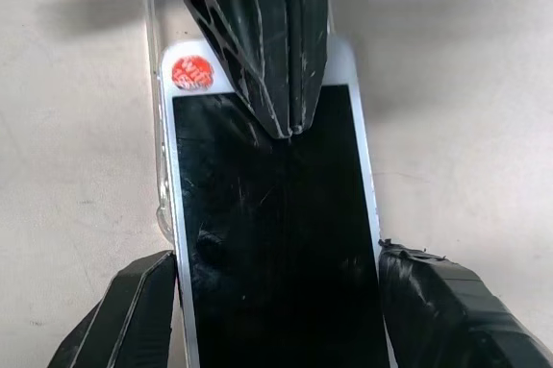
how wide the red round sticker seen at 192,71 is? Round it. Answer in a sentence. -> The span of the red round sticker seen at 192,71 from edge to edge is 1 cm.
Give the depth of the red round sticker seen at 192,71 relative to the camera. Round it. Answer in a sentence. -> The red round sticker seen at 192,71 appears at a camera distance of 10 cm.
